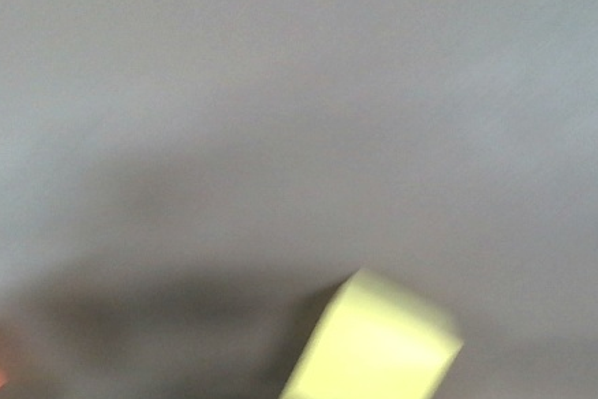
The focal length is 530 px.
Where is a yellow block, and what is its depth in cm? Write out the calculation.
Location: (378, 355)
Edge pixels: (313, 333), (429, 397)
Apparent size = √((429 - 313)² + (397 - 333)²) = 132 px
Actual size ≈ 6.0 cm
Distance from the camera = focal length × actual size / apparent size = 530 × 6.0 / 132 = 24.1 cm
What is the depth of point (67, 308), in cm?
33.1
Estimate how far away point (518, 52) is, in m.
0.278
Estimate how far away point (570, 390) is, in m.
0.303
